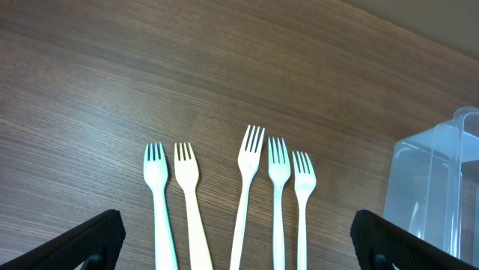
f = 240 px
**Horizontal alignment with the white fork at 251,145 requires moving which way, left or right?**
Right

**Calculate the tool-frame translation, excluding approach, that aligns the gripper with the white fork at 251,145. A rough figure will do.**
Right: 0.02 metres and down: 0.07 metres

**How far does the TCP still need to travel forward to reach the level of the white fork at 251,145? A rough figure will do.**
0.20 metres

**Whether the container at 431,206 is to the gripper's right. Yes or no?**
Yes

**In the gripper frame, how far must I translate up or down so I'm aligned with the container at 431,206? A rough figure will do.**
Down: 0.11 metres

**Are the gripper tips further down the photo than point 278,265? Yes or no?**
No

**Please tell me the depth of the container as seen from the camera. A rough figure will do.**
0.26 metres

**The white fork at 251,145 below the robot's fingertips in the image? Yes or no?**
No

